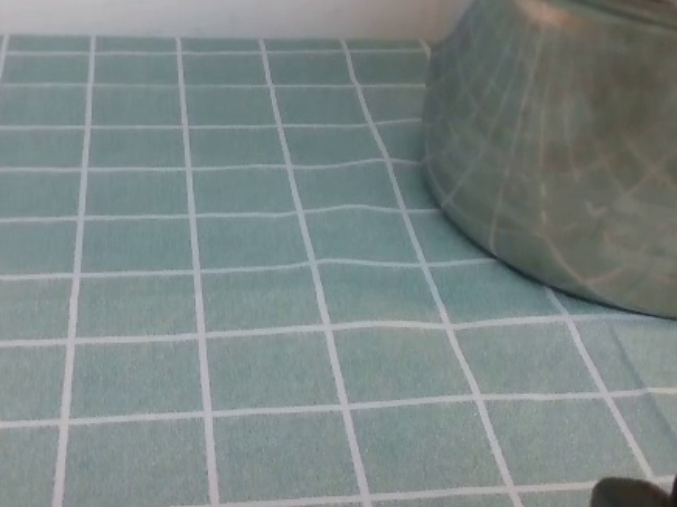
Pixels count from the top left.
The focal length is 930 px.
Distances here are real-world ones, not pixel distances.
Checking: how far is the spot at [466, 303] from the spot at [89, 166]? Use a full sentence.

The spot at [466, 303] and the spot at [89, 166] are 19.5 centimetres apart.

What's the range from the camera to the spot at [606, 309]? Use a full sentence.

The z-distance from the camera to the spot at [606, 309] is 39.8 centimetres.

What depth does the camera see the spot at [89, 166] at? Use a full sentence.

Relative to the camera, the spot at [89, 166] sits at a depth of 45.4 centimetres.

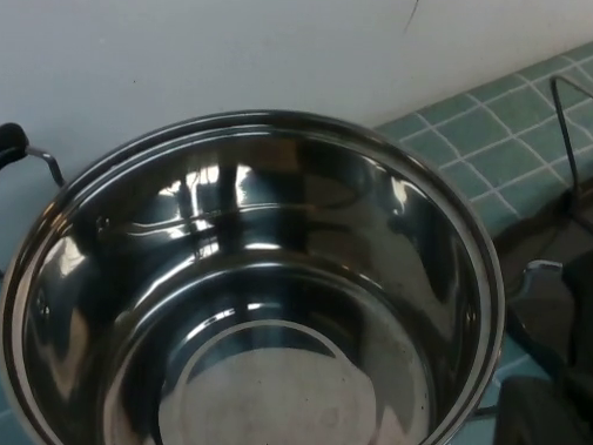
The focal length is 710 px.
Checking: how far is the spot at [169, 311] from the spot at [277, 424]? Use a full sentence.

The spot at [169, 311] and the spot at [277, 424] are 10.3 centimetres apart.

What's the range from the camera to the spot at [93, 218]? Use a full sentence.

The z-distance from the camera to the spot at [93, 218] is 39.9 centimetres.

What depth does the camera see the spot at [587, 114] at? Use a full sentence.

Relative to the camera, the spot at [587, 114] sits at a depth of 62.2 centimetres.

